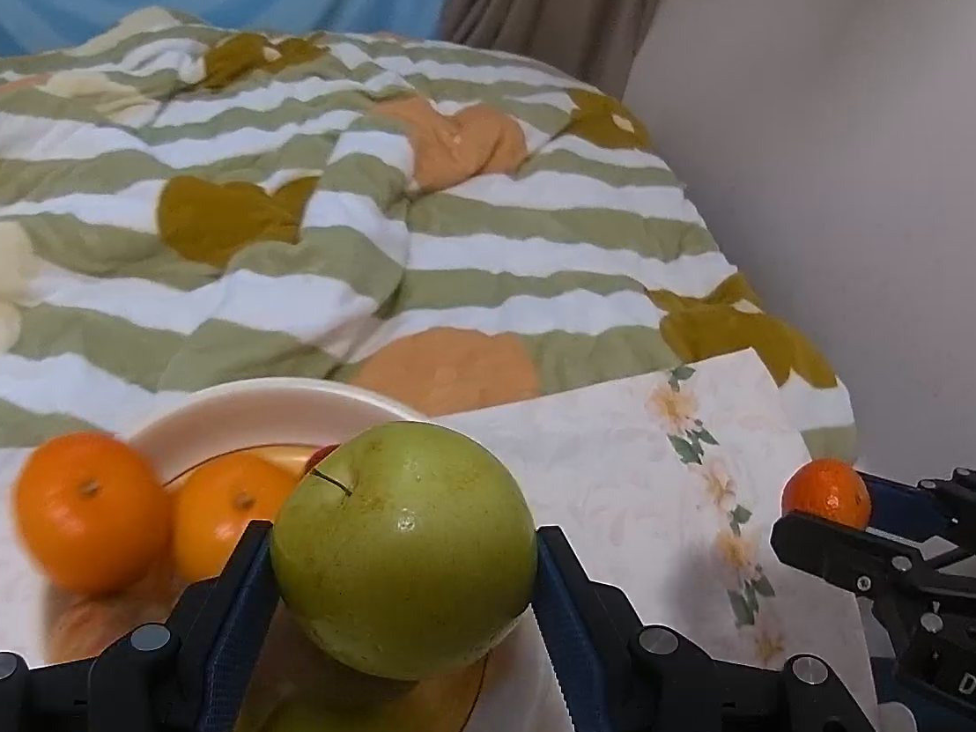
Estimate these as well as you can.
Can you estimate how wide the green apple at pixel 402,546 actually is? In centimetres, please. About 5 centimetres
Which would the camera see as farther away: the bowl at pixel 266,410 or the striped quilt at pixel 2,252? The striped quilt
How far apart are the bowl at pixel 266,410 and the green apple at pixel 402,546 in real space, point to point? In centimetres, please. About 15 centimetres
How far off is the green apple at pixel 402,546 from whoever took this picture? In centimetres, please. About 9 centimetres
